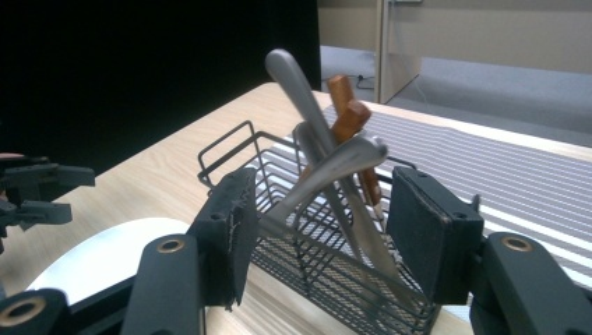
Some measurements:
Question: Tell me the distance between the camera and point (278, 184).
Options: 956 millimeters | 440 millimeters
Answer: 440 millimeters

Question: in the picture how much farther away point (404, 32) is than point (145, 88)
Options: 557 millimeters | 359 millimeters | 232 millimeters
Answer: 359 millimeters

Question: What's the range from the camera to point (219, 226)?
Options: 46 millimeters | 70 millimeters
Answer: 70 millimeters

Question: distance point (205, 28) and point (145, 88)
Options: 390 millimeters | 681 millimeters | 224 millimeters
Answer: 390 millimeters

